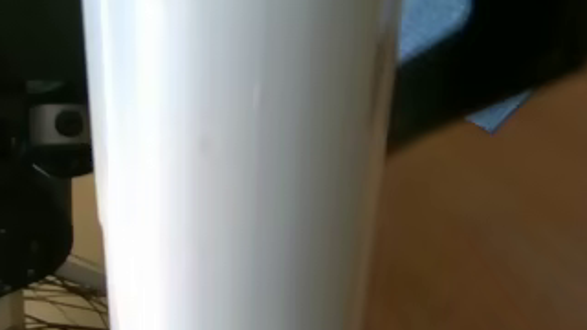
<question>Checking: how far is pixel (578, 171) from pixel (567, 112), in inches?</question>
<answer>Roughly 1.8in.</answer>
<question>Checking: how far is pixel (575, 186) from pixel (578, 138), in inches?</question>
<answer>Roughly 1.3in.</answer>
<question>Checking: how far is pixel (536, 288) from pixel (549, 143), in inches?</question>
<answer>Roughly 4.0in.</answer>
